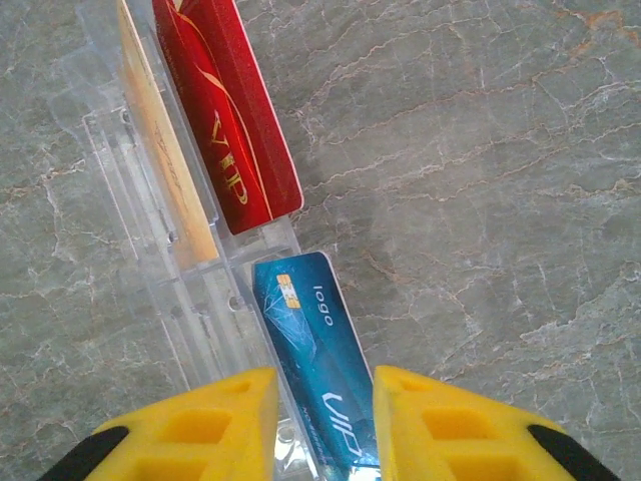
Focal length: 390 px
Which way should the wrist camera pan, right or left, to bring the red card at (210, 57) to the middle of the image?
left
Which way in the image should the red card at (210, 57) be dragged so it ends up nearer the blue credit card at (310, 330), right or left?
right
